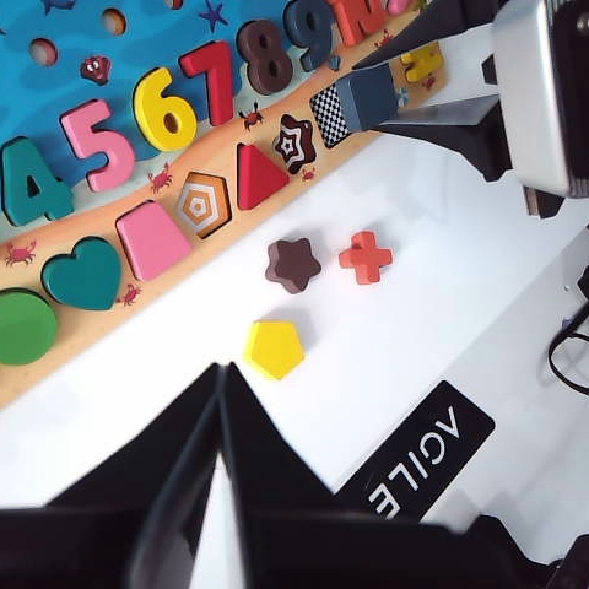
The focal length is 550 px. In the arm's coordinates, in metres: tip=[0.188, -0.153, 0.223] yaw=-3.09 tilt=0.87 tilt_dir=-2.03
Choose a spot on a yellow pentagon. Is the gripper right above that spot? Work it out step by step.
Yellow pentagon: at (273, 352)
Going straight down, the gripper lands at: (96, 416)
Error right in the image ≈ 0.093 m
Error up in the image ≈ 0.035 m
Image right, in the arm's axes = (cos(yaw), sin(yaw)) = (cos(-3.09), sin(-3.09)) = (-0.999, -0.052)
Image up, in the arm's axes = (-sin(yaw), cos(yaw)) = (0.052, -0.999)
Move = error right · image right + error up · image up = 0.093 · (-0.999, -0.052) + 0.035 · (0.052, -0.999) = (-0.091, -0.040) m
Goal = tip + move = (0.188, -0.153) + (-0.091, -0.040) = (0.097, -0.193) m
Length of the move = √((-0.091)² + (-0.040)²) = 0.099 m
Lined up (within 0.02 m)? 0.099 ≥ 0.02, so no
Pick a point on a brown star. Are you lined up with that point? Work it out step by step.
Brown star: at (292, 269)
Going straight down, the gripper lands at: (96, 416)
Error right in the image ≈ 0.107 m
Error up in the image ≈ 0.086 m
Image right, in the arm's axes = (cos(yaw), sin(yaw)) = (cos(-3.09), sin(-3.09)) = (-0.999, -0.052)
Image up, in the arm's axes = (-sin(yaw), cos(yaw)) = (0.052, -0.999)
Move = error right · image right + error up · image up = 0.107 · (-0.999, -0.052) + 0.086 · (0.052, -0.999) = (-0.102, -0.091) m
Goal = tip + move = (0.188, -0.153) + (-0.102, -0.091) = (0.086, -0.244) m
Length of the move = √((-0.102)² + (-0.091)²) = 0.137 m
Lined up (within 0.02 m)? 0.137 ≥ 0.02, so no
